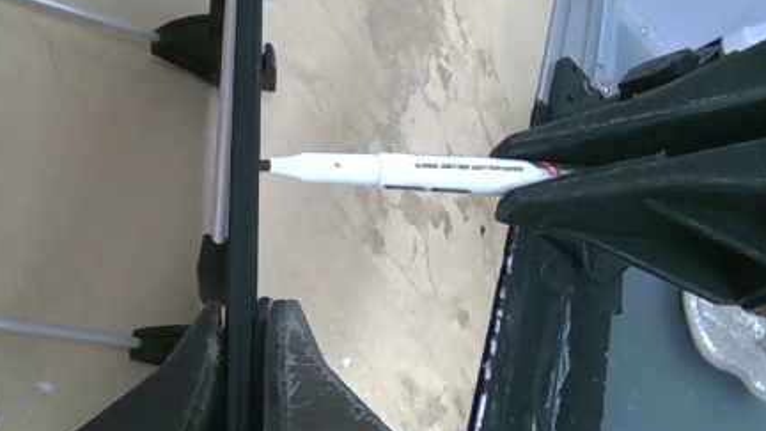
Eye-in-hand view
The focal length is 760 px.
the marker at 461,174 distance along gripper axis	60 millimetres
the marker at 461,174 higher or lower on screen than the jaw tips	higher
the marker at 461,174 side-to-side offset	right: 52 millimetres
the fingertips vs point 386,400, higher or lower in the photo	higher
